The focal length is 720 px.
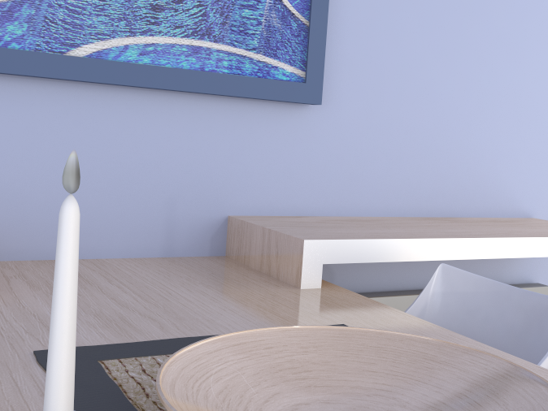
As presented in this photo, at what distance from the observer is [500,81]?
2.61 m

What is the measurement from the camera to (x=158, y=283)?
5.74ft

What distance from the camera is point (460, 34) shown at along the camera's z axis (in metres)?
2.50

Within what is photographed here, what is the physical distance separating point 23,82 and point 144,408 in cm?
116

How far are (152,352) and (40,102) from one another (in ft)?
3.11

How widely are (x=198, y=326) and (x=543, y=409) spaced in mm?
708

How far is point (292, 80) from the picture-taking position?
7.02 feet

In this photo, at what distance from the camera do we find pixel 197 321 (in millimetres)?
1427

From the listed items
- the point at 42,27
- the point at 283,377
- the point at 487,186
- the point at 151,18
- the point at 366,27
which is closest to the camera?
the point at 283,377

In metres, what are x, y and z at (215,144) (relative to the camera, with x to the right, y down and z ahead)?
(-0.17, -0.18, 2.13)

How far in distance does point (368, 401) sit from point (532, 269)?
6.62ft

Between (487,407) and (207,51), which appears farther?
(207,51)

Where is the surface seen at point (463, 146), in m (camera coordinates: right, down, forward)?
(0.68, -0.21, 2.57)

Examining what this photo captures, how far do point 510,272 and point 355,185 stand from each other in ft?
2.65

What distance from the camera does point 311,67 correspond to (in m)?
2.16

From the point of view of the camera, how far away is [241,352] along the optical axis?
3.36 ft

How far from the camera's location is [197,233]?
213 cm

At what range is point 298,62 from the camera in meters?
2.14

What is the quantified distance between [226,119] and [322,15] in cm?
43

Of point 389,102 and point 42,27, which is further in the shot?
point 389,102

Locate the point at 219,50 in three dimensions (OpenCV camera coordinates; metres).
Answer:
(-0.15, -0.44, 2.02)

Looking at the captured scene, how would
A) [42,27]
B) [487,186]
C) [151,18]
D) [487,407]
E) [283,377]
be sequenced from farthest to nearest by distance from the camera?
1. [487,186]
2. [151,18]
3. [42,27]
4. [283,377]
5. [487,407]

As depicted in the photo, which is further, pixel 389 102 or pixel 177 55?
pixel 389 102
